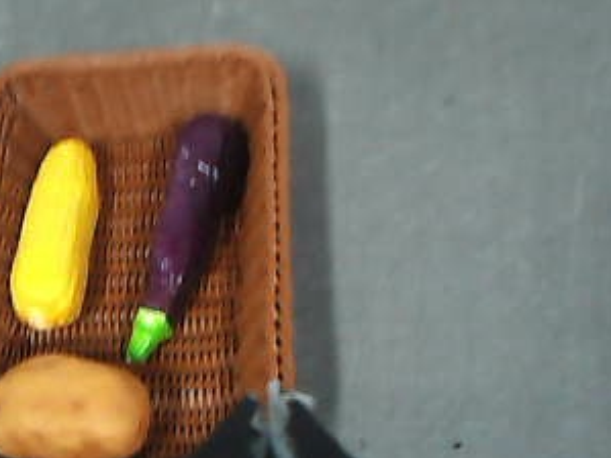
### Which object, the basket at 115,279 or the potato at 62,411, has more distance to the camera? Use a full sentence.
Looking at the basket at 115,279 and the potato at 62,411, the one further back is the basket.

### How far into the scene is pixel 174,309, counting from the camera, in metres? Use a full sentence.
Pixel 174,309 lies at roughly 0.531 m from the camera.

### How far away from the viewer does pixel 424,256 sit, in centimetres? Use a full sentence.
The distance from the camera to pixel 424,256 is 56.8 cm.

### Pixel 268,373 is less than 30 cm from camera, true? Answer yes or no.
no

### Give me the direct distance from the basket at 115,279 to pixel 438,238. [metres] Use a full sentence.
The segment joining the basket at 115,279 and pixel 438,238 has a length of 0.202 m.

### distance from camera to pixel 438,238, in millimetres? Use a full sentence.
The estimated depth of pixel 438,238 from the camera is 574 mm.

